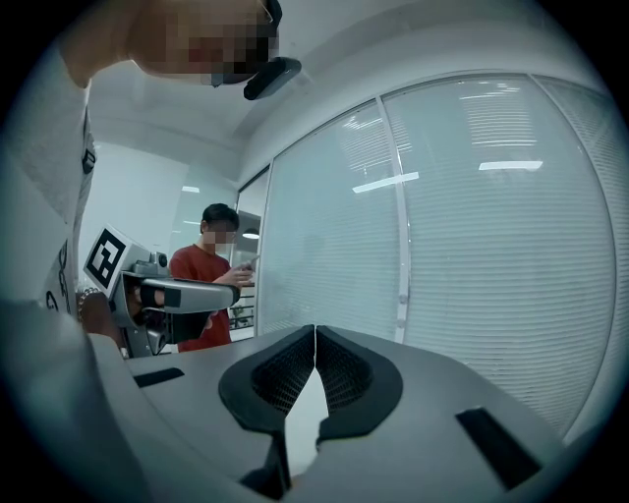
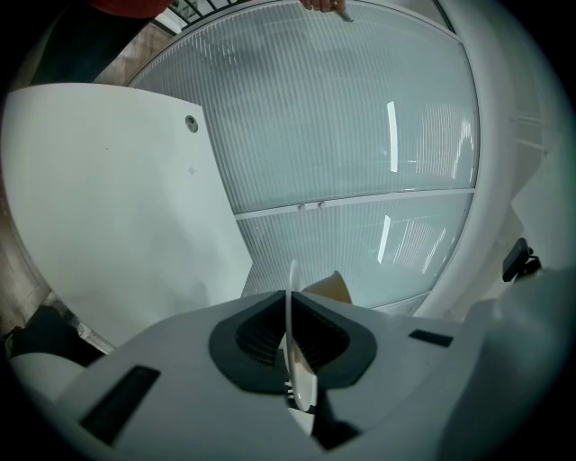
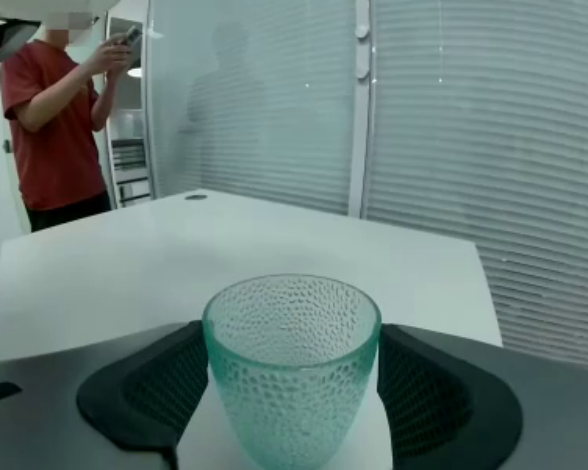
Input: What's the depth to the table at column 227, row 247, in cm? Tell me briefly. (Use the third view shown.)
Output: Roughly 36.9 centimetres from the viewpoint.
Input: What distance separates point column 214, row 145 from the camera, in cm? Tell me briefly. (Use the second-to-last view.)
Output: Depth: 52.5 centimetres.
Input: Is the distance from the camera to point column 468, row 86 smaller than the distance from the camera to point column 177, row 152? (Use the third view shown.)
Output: yes
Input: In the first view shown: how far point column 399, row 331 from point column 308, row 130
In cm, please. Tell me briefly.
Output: Approximately 145.6 centimetres.
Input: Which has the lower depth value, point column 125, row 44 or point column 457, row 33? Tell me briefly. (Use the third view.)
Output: Should be point column 457, row 33.
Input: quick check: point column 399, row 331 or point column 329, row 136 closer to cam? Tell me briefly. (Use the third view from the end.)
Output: Closer: point column 399, row 331
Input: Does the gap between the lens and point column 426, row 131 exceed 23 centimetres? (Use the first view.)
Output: yes
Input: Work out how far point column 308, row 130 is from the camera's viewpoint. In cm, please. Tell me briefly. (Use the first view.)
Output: About 101.7 centimetres from the camera.
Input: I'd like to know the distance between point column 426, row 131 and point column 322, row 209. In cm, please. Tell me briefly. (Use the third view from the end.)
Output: roughly 68.8 centimetres
